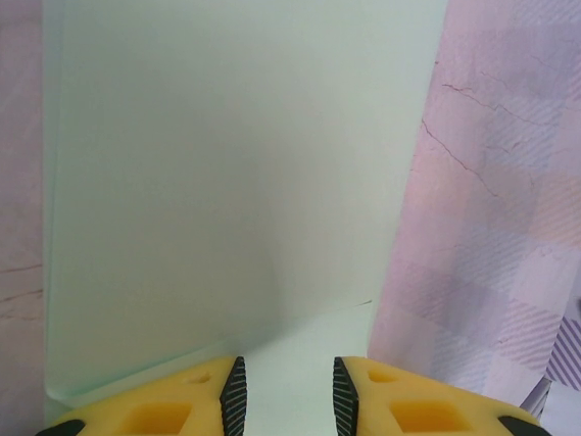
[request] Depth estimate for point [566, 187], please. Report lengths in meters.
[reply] 0.293
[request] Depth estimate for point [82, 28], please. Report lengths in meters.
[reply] 0.055
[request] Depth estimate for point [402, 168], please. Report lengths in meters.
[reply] 0.124
